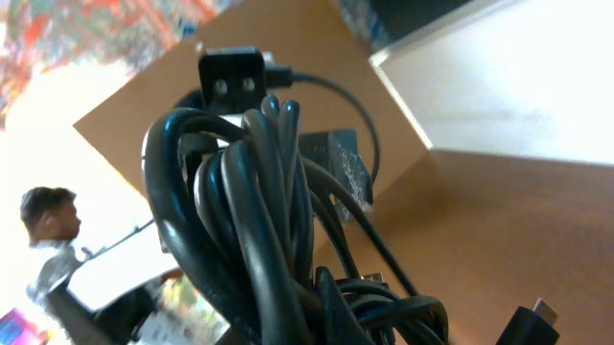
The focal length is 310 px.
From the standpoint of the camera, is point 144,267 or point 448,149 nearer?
point 144,267

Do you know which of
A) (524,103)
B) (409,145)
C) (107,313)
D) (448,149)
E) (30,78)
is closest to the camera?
(107,313)

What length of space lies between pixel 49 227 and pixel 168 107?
91.0 centimetres

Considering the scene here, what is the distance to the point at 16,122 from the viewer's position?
2.289 m

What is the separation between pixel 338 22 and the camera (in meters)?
0.991

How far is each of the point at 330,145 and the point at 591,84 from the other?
56.9cm

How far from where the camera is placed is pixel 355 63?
1025mm

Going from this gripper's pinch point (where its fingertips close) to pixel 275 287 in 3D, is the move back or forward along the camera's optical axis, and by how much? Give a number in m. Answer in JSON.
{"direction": "back", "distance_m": 0.033}

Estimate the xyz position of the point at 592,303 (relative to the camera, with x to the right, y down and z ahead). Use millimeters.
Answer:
(403, 186, 434)

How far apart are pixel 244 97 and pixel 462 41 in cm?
64.8

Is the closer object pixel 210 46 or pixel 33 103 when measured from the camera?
pixel 210 46

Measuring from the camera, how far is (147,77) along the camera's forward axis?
88.1 cm

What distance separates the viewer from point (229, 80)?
0.210 metres

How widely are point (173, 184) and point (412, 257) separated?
0.758m

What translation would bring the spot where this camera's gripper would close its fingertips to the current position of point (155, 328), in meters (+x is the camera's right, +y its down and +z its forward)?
(-0.217, 0.195, 0.356)

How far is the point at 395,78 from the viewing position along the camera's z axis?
3.307 feet

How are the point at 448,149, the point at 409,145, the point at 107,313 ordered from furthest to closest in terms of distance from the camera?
the point at 409,145, the point at 448,149, the point at 107,313

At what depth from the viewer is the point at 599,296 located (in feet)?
1.428

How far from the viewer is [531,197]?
649 millimetres

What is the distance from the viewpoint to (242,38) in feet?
3.044

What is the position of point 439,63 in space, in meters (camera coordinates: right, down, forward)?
(0.343, -0.273, 0.788)

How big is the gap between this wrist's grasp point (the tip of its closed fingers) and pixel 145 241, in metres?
0.321

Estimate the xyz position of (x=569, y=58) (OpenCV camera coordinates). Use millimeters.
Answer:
(442, -187, 516)

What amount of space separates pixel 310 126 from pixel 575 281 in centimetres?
74.3

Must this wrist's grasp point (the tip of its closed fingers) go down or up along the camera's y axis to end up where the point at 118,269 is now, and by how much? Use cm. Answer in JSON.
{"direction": "down", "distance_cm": 8.5}

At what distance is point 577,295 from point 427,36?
60.6cm

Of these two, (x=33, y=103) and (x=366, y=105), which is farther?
(x=33, y=103)
